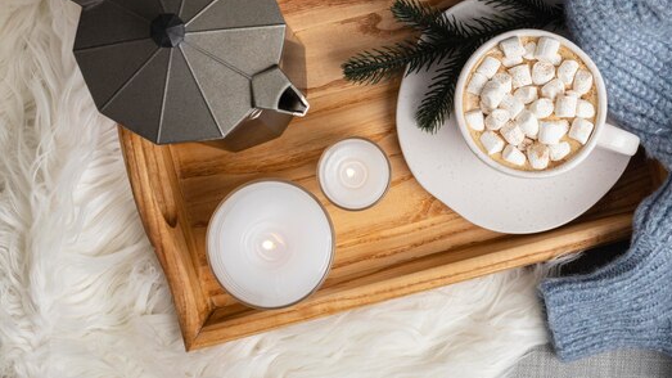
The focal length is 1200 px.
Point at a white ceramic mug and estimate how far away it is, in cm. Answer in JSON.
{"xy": [598, 135], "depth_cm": 74.2}
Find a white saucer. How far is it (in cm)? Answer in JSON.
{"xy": [487, 183], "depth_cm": 79.2}
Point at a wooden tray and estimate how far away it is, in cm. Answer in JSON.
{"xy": [339, 109], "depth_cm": 80.4}
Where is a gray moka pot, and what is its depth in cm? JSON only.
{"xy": [184, 41], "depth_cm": 67.5}
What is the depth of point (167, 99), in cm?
68.8
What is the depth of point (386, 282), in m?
0.780
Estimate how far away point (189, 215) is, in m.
0.803
